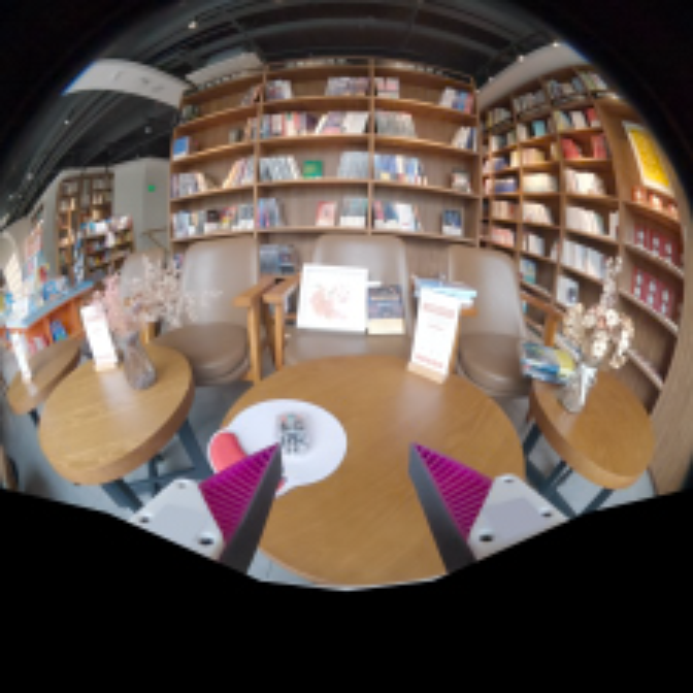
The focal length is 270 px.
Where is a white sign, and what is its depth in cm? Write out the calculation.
Location: (329, 298)
Edge pixels: (301, 297), (366, 297)
Span in the image = 366 - 301 = 65 px
Real span ~ 28.8 cm
Distance = focal length * real span / span in the image = 270 * 28.8 / 65 = 119.6 cm
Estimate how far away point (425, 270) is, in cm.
231.6
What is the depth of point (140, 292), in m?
0.465
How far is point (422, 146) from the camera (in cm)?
165.3
